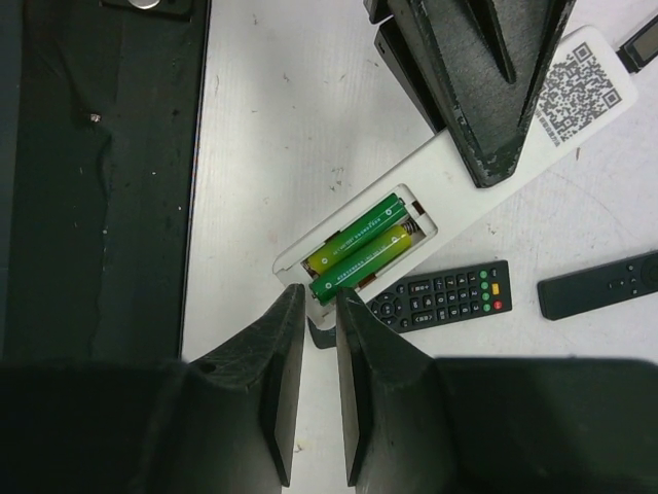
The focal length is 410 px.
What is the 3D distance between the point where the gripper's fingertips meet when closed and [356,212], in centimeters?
3.4

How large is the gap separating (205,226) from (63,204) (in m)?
0.111

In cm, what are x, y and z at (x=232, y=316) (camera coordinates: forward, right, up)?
(34.3, -8.0, -6.0)

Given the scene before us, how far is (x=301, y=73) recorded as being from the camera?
13.43 inches

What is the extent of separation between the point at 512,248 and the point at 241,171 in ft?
0.837

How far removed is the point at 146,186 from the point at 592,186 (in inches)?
15.93

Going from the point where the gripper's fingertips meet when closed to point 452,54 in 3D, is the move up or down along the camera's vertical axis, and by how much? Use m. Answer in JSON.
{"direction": "up", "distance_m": 0.083}

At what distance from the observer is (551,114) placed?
0.145 metres

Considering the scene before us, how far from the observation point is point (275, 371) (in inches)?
2.93

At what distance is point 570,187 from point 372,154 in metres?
0.194

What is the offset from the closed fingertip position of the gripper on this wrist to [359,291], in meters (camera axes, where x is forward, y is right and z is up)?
(0.006, 0.015, 0.001)

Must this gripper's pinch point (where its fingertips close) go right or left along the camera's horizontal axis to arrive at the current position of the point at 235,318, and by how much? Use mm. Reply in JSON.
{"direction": "left", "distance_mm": 74}

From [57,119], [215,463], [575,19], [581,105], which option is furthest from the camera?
[575,19]

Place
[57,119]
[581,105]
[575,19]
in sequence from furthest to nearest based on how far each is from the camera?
[575,19] > [57,119] > [581,105]

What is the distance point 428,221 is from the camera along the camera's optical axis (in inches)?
6.03

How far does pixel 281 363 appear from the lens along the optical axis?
0.079 m

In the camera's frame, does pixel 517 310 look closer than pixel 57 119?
No

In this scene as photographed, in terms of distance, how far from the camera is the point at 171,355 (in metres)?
0.338

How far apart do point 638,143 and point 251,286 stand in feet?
1.287

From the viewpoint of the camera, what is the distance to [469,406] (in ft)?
0.103

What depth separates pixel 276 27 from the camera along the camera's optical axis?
33.6cm

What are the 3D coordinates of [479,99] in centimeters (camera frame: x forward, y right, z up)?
(13.8, 5.2, 5.0)

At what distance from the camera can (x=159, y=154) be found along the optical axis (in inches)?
12.94

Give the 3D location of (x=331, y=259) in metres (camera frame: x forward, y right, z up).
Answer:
(0.155, 0.002, -0.005)

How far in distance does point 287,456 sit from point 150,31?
0.346 meters

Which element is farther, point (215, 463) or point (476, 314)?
point (476, 314)

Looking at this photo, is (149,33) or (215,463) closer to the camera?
(215,463)
